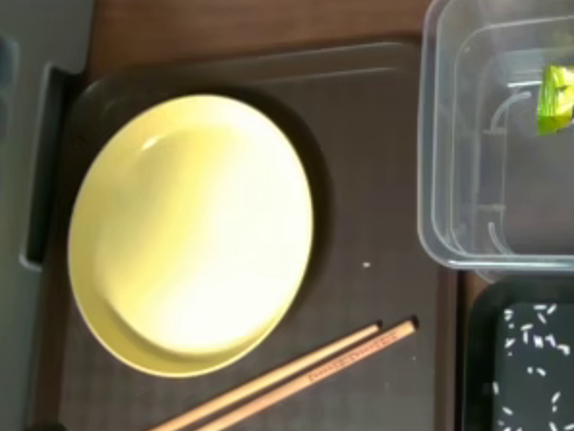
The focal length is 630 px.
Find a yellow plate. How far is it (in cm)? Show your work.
Pixel: (192, 225)
Endpoints: (145, 371), (235, 102)
Size in the image = √((235 − 145)² + (371 − 102)²) = 284 px
Physical size ≈ 18.6 cm
Distance = focal length × physical size ÷ size in the image = 630 × 18.6 ÷ 284 = 41.3 cm
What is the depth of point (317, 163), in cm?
40.5
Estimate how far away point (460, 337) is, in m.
0.356
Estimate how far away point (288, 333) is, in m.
0.394
